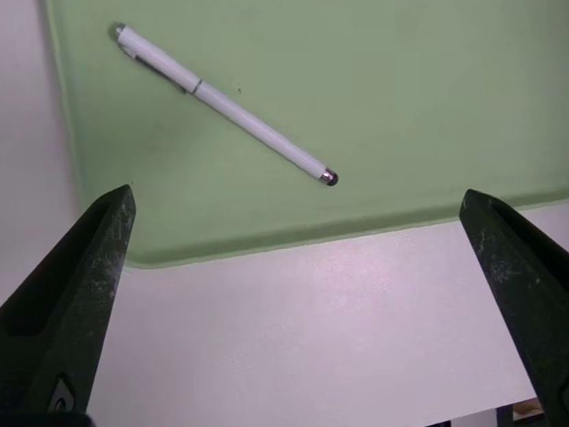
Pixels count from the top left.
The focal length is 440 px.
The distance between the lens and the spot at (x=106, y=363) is 236 mm.
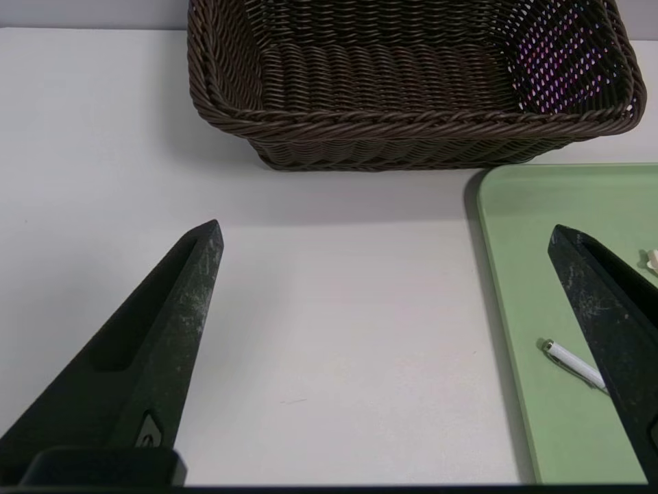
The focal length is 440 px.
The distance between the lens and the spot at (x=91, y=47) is 409 mm.
